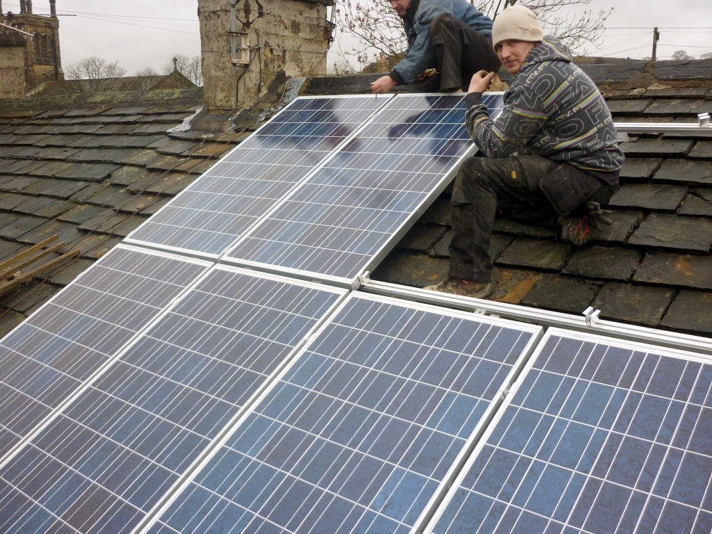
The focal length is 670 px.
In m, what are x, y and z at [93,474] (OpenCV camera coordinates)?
(-1.21, 0.96, 3.09)

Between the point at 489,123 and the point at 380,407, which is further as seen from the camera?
the point at 489,123

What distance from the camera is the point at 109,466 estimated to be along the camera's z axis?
10.2ft

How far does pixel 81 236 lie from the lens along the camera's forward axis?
605cm

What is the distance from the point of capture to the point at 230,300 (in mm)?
3783

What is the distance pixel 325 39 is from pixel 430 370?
20.5ft

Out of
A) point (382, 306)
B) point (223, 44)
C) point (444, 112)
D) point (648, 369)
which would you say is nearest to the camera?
point (648, 369)

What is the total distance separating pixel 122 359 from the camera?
3.74m

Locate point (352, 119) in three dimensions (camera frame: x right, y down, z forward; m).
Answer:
(-0.02, -1.14, 5.19)

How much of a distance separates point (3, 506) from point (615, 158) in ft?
11.5

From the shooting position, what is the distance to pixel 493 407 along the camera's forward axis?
2.53m

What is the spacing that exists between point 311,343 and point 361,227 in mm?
950

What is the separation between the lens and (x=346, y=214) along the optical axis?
409cm

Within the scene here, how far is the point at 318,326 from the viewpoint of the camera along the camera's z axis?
3.29 meters

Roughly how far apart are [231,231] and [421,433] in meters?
2.36

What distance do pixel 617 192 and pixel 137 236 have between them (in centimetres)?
333

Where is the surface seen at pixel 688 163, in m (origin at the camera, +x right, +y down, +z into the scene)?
(1.97, -0.61, 3.98)

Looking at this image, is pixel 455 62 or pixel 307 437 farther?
pixel 455 62

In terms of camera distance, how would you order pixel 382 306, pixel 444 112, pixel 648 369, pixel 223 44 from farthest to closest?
pixel 223 44
pixel 444 112
pixel 382 306
pixel 648 369

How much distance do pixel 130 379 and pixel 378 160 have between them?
207 centimetres

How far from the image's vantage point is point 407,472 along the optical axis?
245 centimetres

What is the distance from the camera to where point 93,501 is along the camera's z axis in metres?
2.95

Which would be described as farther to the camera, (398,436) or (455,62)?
(455,62)
